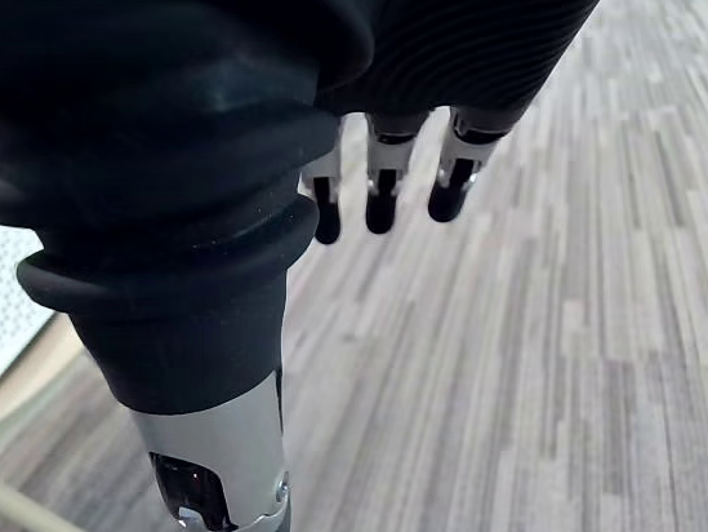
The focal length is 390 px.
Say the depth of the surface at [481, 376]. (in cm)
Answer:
73.8 cm
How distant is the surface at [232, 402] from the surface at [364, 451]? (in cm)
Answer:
70.3 cm
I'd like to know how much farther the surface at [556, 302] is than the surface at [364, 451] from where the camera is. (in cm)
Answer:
12.6 cm
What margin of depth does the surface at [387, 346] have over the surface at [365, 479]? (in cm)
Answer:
21.2 cm
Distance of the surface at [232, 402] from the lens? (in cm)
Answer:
6.3 cm
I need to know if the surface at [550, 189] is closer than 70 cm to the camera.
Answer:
no
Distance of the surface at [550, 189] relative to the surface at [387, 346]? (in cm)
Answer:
68.6 cm
